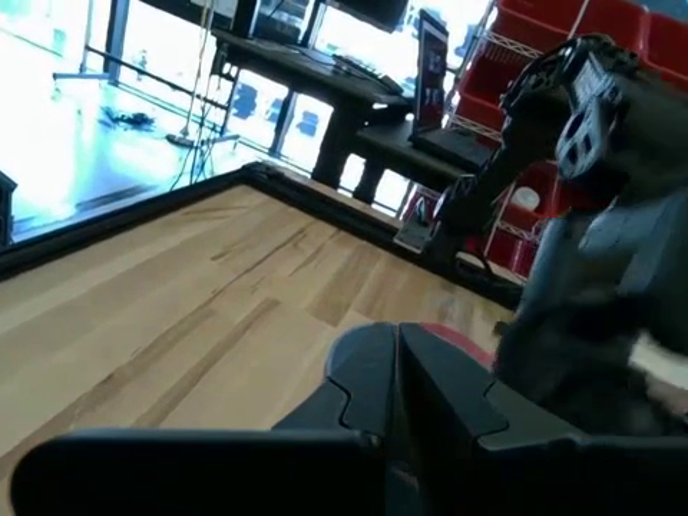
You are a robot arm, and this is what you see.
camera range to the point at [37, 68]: 3297 millimetres
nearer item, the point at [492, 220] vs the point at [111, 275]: the point at [111, 275]
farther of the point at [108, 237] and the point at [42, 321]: the point at [108, 237]
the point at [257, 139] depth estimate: 3447 millimetres
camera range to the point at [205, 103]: 3240 millimetres
